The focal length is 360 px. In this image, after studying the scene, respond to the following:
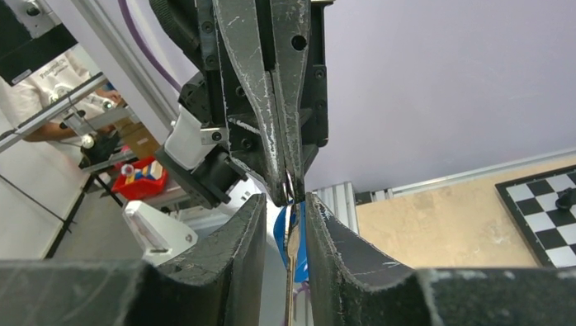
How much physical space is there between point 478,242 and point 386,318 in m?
0.732

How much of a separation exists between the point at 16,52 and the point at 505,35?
43.17 inches

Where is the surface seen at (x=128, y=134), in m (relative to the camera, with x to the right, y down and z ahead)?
(-0.530, -0.096, 1.180)

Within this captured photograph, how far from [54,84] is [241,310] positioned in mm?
1674

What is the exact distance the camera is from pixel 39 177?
2.562 m

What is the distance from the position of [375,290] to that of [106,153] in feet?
5.385

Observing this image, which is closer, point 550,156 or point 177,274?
point 177,274

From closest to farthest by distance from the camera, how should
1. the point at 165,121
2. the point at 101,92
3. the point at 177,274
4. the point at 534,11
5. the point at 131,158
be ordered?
the point at 177,274 → the point at 534,11 → the point at 165,121 → the point at 101,92 → the point at 131,158

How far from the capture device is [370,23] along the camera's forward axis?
0.634 meters

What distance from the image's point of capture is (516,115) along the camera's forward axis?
2.423 ft

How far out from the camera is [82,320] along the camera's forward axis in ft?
0.100

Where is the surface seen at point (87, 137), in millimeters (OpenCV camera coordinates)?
(-846, -108, 1498)

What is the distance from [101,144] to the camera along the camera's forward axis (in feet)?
4.941

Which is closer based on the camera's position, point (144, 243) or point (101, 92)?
point (144, 243)

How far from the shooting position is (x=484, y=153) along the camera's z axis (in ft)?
2.643

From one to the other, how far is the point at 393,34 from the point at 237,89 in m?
0.533

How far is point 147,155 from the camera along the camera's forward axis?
1.264 meters

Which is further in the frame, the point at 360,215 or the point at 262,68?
the point at 360,215

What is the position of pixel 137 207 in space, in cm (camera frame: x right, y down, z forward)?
(-33.5, 9.9, 79.5)

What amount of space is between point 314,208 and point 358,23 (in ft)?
1.939

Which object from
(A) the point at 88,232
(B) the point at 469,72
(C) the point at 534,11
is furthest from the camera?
(A) the point at 88,232

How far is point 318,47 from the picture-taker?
0.705ft

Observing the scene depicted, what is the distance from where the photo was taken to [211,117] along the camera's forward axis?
226 millimetres
